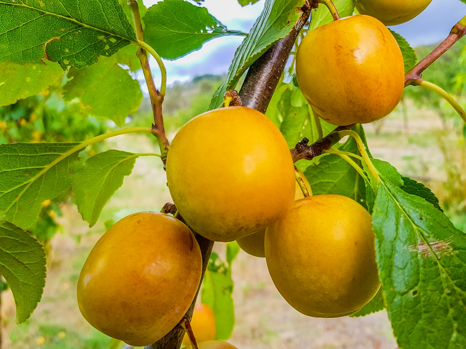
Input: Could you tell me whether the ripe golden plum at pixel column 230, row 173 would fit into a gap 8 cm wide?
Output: yes
